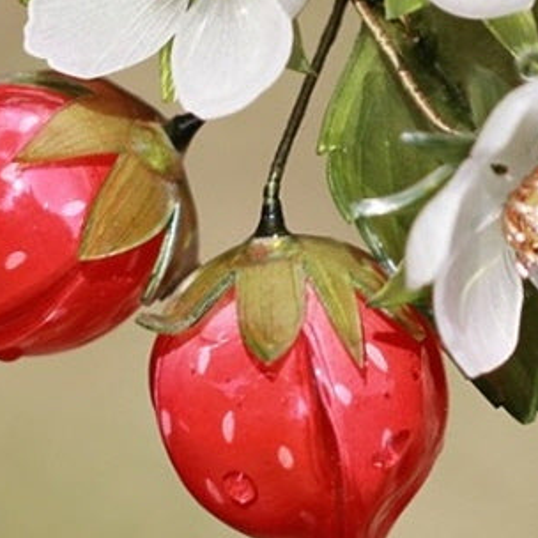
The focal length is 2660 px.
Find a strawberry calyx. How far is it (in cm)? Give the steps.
Pixel: (284, 292)
Edges: (138, 317), (407, 307)
Apparent size = sqrt((407 - 138)^2 + (317 - 307)^2) = 269 px
Physical size: about 2.0 cm
Depth = focal length * physical size / apparent size = 2660 * 2.0 / 269 = 19.8 cm
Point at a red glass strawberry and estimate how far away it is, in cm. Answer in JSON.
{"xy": [298, 395], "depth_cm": 19.2}
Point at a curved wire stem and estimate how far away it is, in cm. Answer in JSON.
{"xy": [386, 43], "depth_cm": 19.9}
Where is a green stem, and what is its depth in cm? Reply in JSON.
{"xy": [296, 122], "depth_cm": 20.0}
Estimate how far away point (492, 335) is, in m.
0.187
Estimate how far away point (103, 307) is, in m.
0.202
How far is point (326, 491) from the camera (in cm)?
19.4
